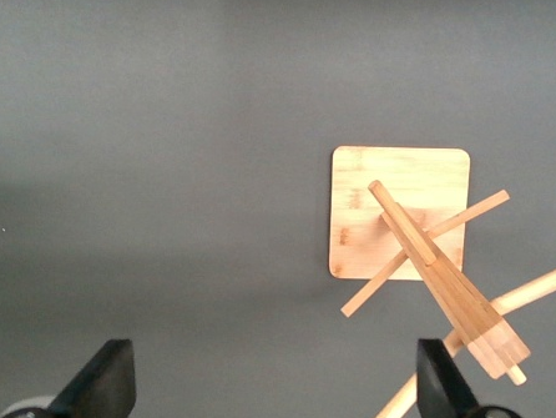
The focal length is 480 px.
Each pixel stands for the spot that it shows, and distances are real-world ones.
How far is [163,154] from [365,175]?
0.246 m

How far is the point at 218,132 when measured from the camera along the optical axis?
58.2cm

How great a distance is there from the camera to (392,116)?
568 mm

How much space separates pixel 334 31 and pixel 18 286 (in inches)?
20.04

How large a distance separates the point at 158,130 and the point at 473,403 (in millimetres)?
528

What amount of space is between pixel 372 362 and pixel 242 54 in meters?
0.419

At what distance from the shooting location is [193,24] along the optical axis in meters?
0.561

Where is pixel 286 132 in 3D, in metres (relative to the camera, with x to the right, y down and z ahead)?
(0.010, -0.092, 0.578)

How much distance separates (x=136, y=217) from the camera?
60.8cm

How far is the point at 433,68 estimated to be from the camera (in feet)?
1.819

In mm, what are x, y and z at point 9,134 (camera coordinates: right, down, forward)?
(-329, -92, 597)

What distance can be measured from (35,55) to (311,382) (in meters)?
0.531

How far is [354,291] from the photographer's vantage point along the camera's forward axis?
611mm

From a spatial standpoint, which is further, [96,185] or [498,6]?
[96,185]

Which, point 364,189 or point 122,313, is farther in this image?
point 122,313

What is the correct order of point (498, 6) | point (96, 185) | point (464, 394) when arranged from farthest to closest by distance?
point (96, 185) → point (498, 6) → point (464, 394)

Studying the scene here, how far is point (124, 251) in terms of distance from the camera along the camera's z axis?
61.6 cm

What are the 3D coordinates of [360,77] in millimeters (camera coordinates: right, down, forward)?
(98, -155, 561)

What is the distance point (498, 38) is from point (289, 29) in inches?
9.63

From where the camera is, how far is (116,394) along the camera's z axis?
0.467 ft

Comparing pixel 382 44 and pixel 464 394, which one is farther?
pixel 382 44

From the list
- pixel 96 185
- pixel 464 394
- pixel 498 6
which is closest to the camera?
pixel 464 394

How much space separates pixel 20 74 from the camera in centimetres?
58.3
